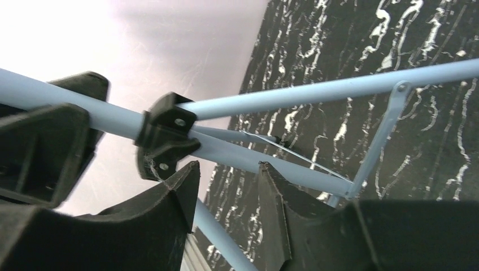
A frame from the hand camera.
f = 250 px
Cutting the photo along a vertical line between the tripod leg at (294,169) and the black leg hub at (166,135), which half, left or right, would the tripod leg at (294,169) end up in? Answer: right
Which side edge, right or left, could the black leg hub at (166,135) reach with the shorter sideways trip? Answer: left
